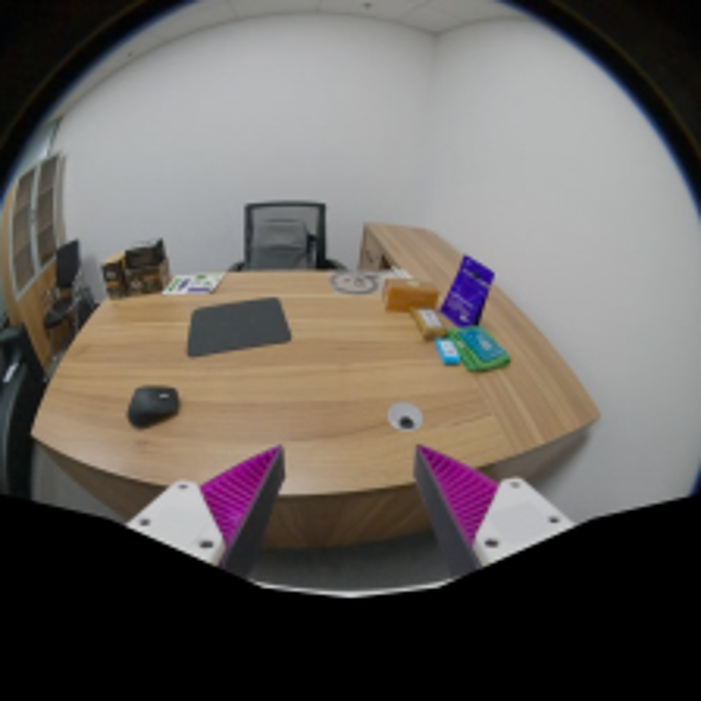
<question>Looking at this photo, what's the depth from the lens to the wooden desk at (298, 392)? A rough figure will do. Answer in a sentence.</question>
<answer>The distance between the lens and the wooden desk at (298, 392) is 0.52 metres.</answer>
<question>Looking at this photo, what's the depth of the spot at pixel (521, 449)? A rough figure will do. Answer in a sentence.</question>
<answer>The distance between the lens and the spot at pixel (521, 449) is 0.46 metres.</answer>
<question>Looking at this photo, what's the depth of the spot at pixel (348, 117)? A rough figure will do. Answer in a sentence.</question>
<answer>The distance between the lens and the spot at pixel (348, 117) is 1.35 metres.</answer>
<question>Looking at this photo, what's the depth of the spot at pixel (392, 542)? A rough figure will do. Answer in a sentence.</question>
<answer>The distance between the lens and the spot at pixel (392, 542) is 0.92 metres.</answer>
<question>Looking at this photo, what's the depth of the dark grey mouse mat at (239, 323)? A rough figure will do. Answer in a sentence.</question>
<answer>The distance between the lens and the dark grey mouse mat at (239, 323) is 0.65 metres.</answer>
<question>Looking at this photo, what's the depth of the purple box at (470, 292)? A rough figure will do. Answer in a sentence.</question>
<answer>The distance between the lens and the purple box at (470, 292) is 0.73 metres.</answer>
